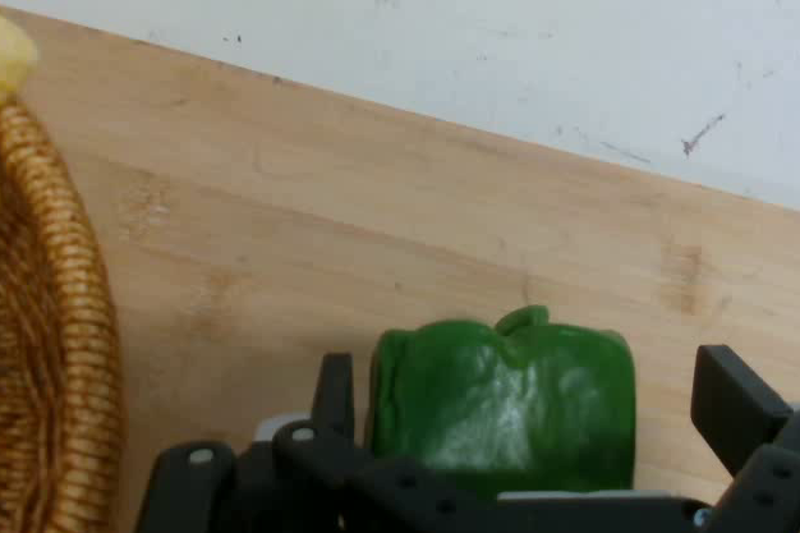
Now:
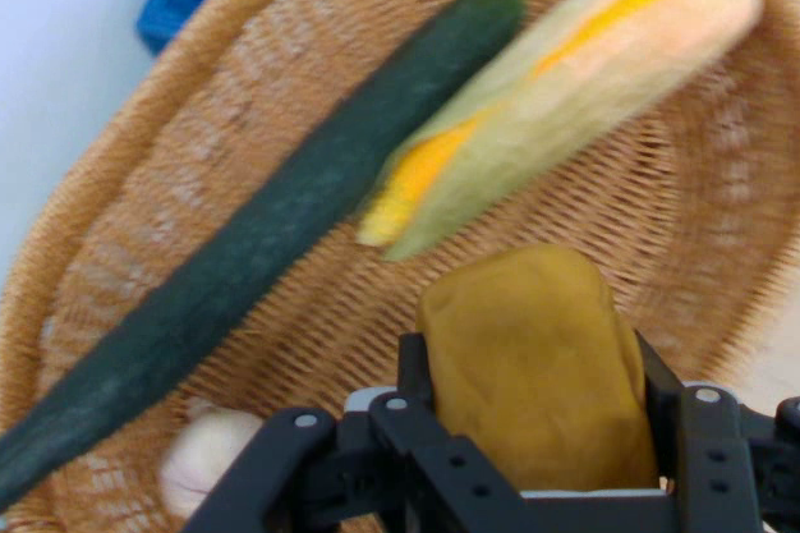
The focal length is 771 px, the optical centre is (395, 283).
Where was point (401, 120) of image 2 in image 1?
out of view
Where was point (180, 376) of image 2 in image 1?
out of view
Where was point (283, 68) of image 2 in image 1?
out of view
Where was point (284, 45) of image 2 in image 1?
out of view
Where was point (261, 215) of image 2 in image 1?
out of view
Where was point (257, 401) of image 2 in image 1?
out of view
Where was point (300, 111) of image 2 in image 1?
out of view
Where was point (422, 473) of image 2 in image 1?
on the gripper
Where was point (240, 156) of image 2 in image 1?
out of view
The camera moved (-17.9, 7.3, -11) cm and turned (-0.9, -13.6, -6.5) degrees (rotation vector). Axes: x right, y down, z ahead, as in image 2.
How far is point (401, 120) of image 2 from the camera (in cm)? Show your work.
In image 1: out of view, so can't triangulate
Depth by eye: about 33.8 cm
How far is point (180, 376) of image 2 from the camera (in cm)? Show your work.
In image 1: out of view, so can't triangulate
Depth by eye: about 30.5 cm
